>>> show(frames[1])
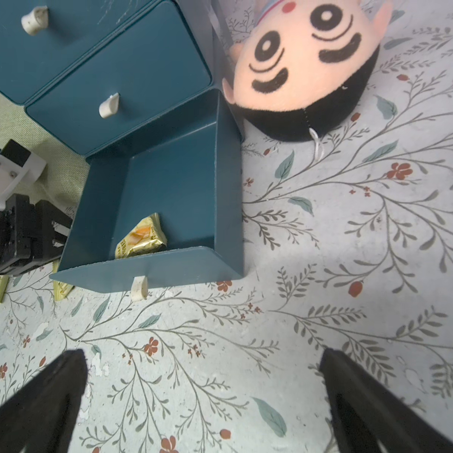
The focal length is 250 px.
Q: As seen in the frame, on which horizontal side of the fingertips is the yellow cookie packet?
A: Left
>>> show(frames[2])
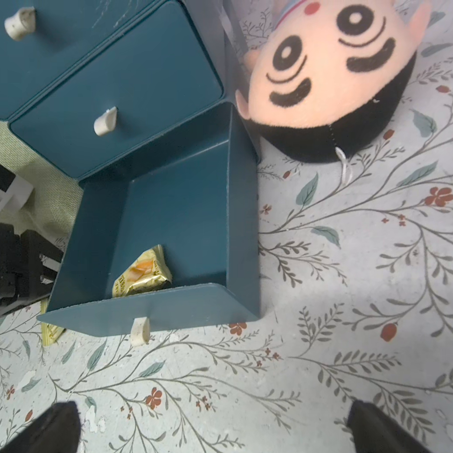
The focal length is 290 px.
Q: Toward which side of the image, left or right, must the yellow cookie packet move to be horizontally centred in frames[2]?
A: Right
